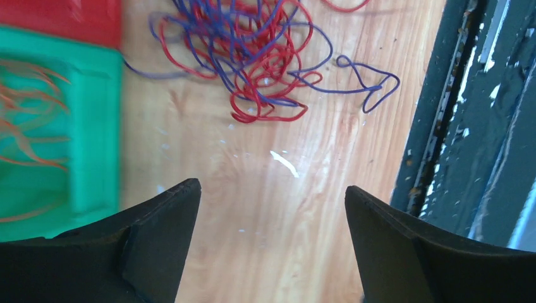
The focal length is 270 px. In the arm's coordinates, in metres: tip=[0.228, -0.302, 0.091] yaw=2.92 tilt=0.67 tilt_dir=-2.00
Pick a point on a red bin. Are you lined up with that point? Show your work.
Red bin: pixel (83, 20)
Going straight down, the gripper lands at: (257, 154)
Offset right in the picture ≈ -0.100 m
Offset up in the picture ≈ 0.088 m
Picture right, in the arm's axes = (cos(yaw), sin(yaw)) = (cos(2.92), sin(2.92)) = (-0.976, 0.220)
Picture up, in the arm's axes = (-sin(yaw), cos(yaw)) = (-0.220, -0.976)
Move = offset right × picture right + offset up × picture up = -0.100 × (-0.976, 0.220) + 0.088 × (-0.220, -0.976) = (0.078, -0.108) m
Goal = tip + move = (0.228, -0.302) + (0.078, -0.108) = (0.306, -0.410) m
Distance to move = √(0.078² + (-0.108)²) = 0.133 m
Lined up (within 0.02 m)? 0.133 ≥ 0.02, so no
